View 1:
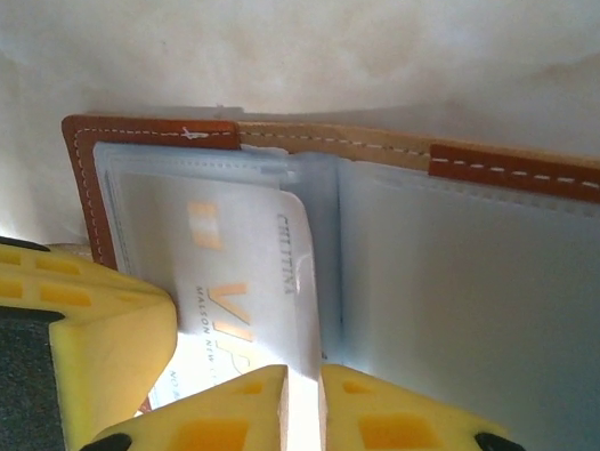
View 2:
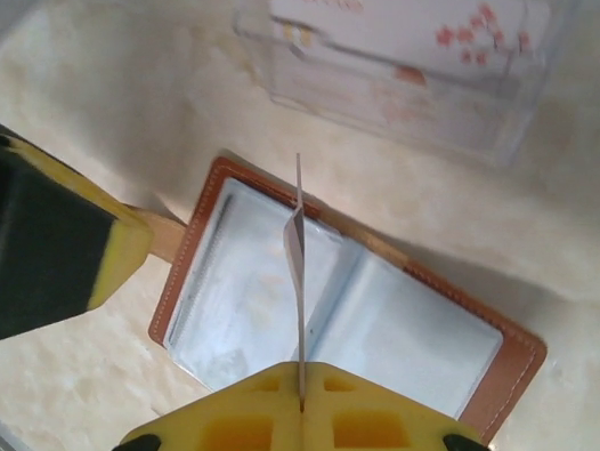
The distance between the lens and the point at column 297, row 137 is 20.0 cm.
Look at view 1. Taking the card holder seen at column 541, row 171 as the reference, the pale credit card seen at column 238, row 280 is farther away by 3.2 cm.
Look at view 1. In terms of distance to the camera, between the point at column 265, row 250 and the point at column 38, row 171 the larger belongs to the point at column 38, row 171.
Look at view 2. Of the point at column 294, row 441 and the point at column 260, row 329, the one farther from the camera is the point at column 260, row 329.
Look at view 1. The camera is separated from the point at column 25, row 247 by 11.4 cm.
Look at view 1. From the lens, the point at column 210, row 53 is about 9.6 cm away.
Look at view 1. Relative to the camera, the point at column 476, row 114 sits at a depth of 7.6 cm.
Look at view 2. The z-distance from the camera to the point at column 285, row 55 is 19.7 cm.
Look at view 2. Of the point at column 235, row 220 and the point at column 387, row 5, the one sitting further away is the point at column 235, row 220.
